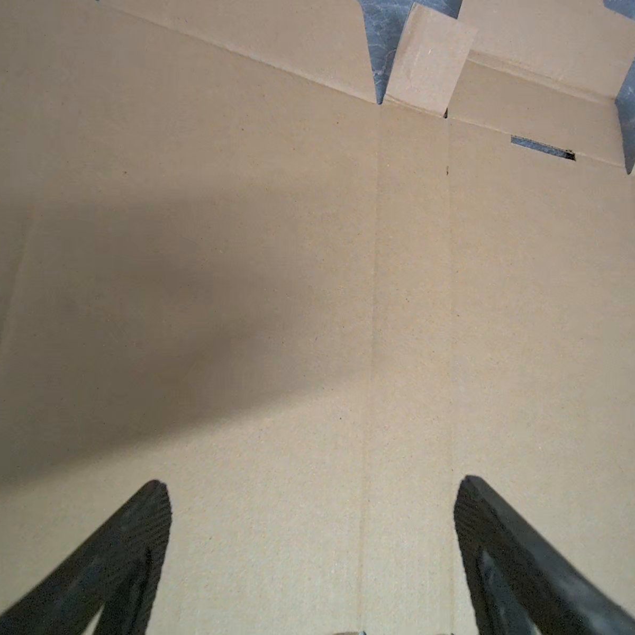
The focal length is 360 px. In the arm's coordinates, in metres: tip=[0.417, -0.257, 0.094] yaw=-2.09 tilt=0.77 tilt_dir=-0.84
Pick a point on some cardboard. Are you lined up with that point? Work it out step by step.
Cardboard: at (267, 292)
Spot straight below the gripper: (262, 461)
Error right in the image ≈ -0.001 m
Error up in the image ≈ 0.076 m
Image right, in the arm's axes = (cos(yaw), sin(yaw)) = (cos(-2.09), sin(-2.09)) = (-0.496, -0.868)
Image up, in the arm's axes = (-sin(yaw), cos(yaw)) = (0.868, -0.496)
Move = error right × image right + error up × image up = -0.001 × (-0.496, -0.868) + 0.076 × (0.868, -0.496) = (0.066, -0.037) m
Target = tip + move = (0.417, -0.257) + (0.066, -0.037) = (0.483, -0.294) m
Distance to move = √(0.066² + (-0.037)²) = 0.076 m
Lined up (within 0.02 m)? 0.076 ≥ 0.02, so no
